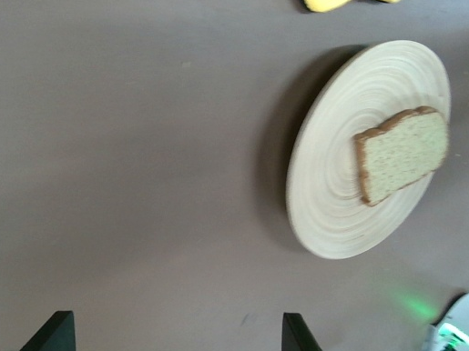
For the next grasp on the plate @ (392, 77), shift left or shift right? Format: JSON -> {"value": "right"}
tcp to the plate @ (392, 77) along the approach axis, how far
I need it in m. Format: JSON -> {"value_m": 0.307}
